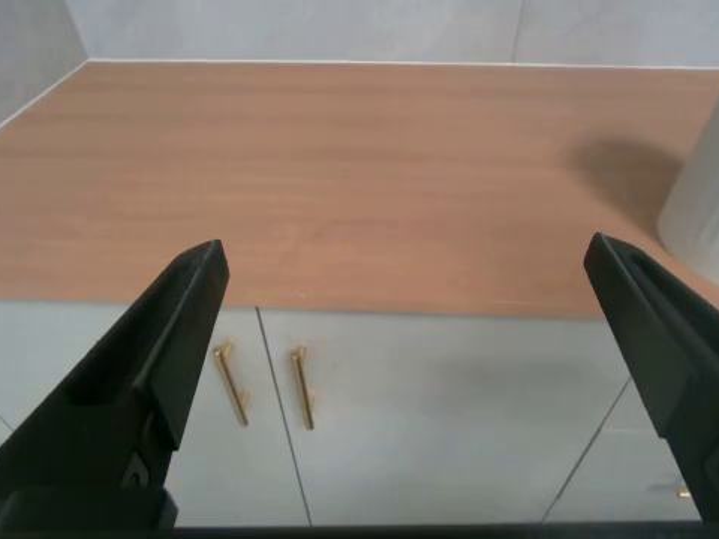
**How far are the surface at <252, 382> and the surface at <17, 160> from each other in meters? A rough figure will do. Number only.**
0.44

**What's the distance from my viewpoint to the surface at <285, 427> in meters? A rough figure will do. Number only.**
0.67

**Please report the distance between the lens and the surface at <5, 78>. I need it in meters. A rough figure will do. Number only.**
0.73

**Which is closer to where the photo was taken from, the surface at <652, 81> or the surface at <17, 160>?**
surface at <17, 160>

